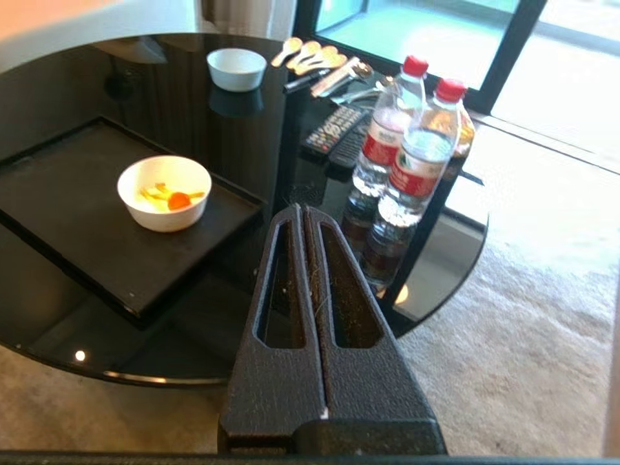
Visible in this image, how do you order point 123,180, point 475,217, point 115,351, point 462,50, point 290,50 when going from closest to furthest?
1. point 115,351
2. point 123,180
3. point 475,217
4. point 290,50
5. point 462,50

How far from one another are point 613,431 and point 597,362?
0.172 meters

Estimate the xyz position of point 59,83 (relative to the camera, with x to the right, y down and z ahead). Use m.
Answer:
(-0.495, -0.295, 0.778)

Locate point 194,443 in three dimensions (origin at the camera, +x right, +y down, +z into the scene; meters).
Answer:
(-0.216, 0.396, 0.758)

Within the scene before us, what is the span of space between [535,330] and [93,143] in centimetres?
111.5

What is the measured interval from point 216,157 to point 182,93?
0.754ft

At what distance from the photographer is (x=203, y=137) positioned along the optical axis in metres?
0.723

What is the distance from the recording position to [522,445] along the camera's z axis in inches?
35.74

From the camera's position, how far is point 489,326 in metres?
1.102

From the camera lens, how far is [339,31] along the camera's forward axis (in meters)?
2.170

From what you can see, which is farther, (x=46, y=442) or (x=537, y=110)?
(x=537, y=110)

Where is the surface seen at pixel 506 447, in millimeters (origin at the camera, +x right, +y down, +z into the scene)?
(408, 448, 901)

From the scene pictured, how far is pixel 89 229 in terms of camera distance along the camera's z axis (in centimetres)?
51.8

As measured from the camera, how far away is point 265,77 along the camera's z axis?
0.921 metres

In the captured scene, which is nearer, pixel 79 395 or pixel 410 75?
pixel 410 75

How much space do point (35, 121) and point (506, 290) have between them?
3.918ft

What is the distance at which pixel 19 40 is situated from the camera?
1.000 m

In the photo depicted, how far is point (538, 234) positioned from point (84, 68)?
1.368 metres

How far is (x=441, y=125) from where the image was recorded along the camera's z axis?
52.1 centimetres

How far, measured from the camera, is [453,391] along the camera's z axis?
3.133ft

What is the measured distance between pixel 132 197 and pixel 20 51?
0.811 m

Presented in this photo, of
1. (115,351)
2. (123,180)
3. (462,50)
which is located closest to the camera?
(115,351)

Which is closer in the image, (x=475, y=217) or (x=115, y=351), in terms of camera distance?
(x=115, y=351)
